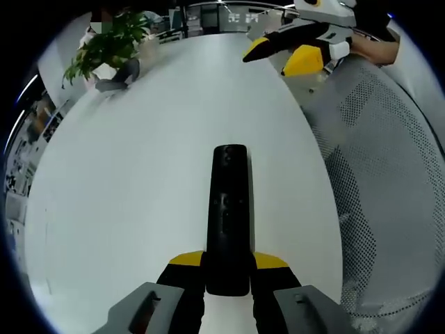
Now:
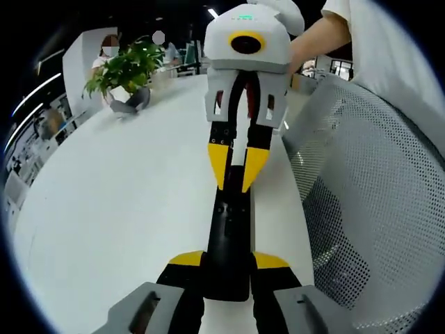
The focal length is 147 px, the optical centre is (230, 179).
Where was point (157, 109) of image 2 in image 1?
[150, 80]
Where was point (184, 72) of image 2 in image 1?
[170, 37]
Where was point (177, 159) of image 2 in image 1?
[190, 139]
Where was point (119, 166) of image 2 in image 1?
[119, 156]
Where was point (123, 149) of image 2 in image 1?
[119, 133]
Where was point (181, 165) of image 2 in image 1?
[197, 147]
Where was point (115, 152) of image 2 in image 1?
[110, 139]
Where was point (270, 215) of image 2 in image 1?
[302, 201]
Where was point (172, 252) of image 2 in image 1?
hidden
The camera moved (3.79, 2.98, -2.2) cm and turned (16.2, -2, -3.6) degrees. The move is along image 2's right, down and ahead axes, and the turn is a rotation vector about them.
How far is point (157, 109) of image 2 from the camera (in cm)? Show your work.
In image 1: (150, 80)
Lens distortion: too large to triangulate
Depth by eye ≈ 41.1 cm
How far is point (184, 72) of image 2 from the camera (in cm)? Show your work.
In image 1: (170, 37)
Lens distortion: too large to triangulate
Depth by eye ≈ 178.0 cm
